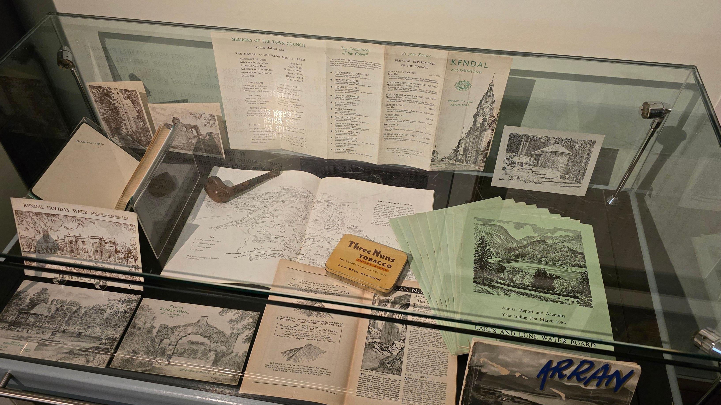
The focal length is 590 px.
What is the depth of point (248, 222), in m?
0.84
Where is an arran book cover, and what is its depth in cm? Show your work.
Position in the image: (546, 391)
Edge pixels: (465, 379), (628, 403)
Size in pixels = sqrt((628 - 465)^2 + (403 - 379)^2) = 165 px
Real size: about 19.7 cm
Depth = focal length * real size / size in pixels = 590 * 19.7 / 165 = 70.4 cm
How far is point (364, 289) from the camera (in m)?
0.73
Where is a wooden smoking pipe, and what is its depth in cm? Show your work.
Position in the image: (233, 190)
Edge pixels: (206, 193), (279, 173)
Size in pixels = sqrt((279 - 206)^2 + (193 - 173)^2) = 76 px
Real size: about 11.2 cm
Depth = focal length * real size / size in pixels = 590 * 11.2 / 76 = 86.9 cm
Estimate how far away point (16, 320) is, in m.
0.83
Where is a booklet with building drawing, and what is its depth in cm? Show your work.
Position in the image: (359, 98)
Edge pixels: (219, 80), (496, 113)
Size in pixels = sqrt((496 - 219)^2 + (113 - 80)^2) = 279 px
Real size: about 42.0 cm
Depth = focal length * real size / size in pixels = 590 * 42.0 / 279 = 88.8 cm
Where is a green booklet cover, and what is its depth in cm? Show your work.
Position in the image: (530, 276)
Edge pixels: (459, 242), (608, 312)
Size in pixels = sqrt((608 - 459)^2 + (312 - 242)^2) = 165 px
Real size: about 21.2 cm
Depth = focal length * real size / size in pixels = 590 * 21.2 / 165 = 75.8 cm
